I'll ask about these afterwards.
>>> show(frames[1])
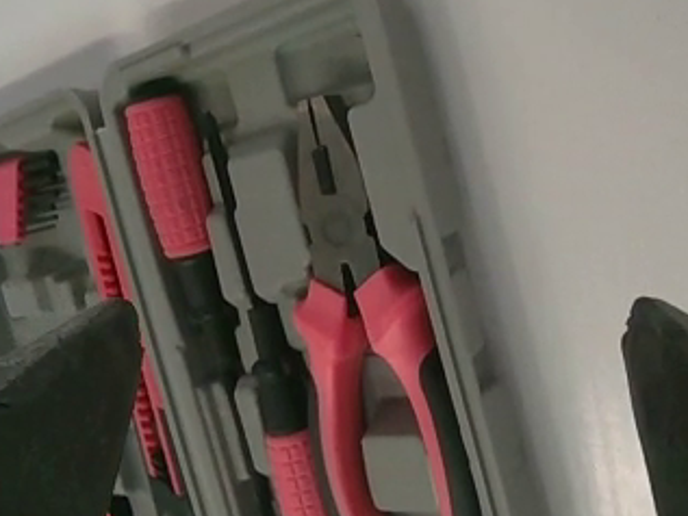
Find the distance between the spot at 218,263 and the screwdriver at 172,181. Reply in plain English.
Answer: I'd say 3 cm.
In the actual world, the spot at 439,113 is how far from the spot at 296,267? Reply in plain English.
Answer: ~6 cm
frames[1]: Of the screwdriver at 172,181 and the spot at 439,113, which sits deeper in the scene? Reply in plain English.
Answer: I think the screwdriver at 172,181.
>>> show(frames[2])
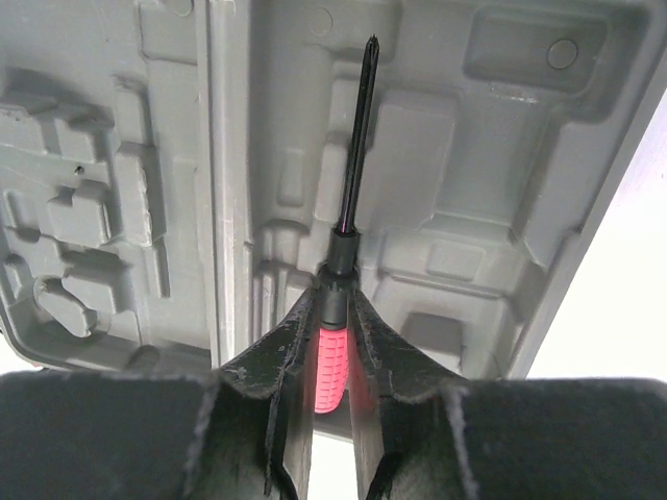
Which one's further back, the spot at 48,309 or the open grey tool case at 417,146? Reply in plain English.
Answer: The spot at 48,309, by depth.
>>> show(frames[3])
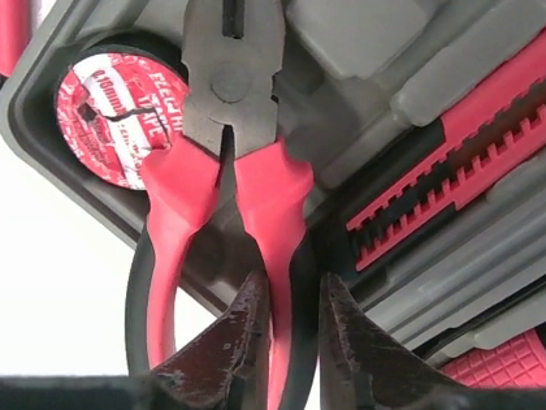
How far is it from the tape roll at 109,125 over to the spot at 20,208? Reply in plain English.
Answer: Roughly 7 cm in a straight line.
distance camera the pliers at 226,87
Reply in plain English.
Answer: That's 13 cm.
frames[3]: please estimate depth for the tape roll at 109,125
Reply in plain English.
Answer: Looks like 14 cm.
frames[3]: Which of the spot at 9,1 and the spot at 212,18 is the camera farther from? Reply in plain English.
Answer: The spot at 9,1, I'd say.
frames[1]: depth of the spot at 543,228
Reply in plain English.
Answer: 23 cm, roughly.
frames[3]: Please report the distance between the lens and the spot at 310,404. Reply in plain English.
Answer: Around 21 cm.
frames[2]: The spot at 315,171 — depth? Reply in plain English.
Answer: Maybe 15 cm.
